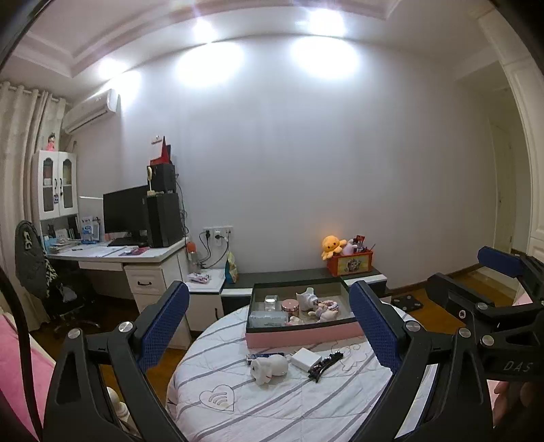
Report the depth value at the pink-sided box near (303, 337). 39.4 centimetres.
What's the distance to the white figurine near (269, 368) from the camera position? 29.8 centimetres.
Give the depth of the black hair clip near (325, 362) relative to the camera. 32.5 centimetres.
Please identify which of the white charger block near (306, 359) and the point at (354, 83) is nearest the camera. The white charger block near (306, 359).
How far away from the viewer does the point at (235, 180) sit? 153.6 centimetres.
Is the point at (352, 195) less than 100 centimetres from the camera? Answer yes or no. No.
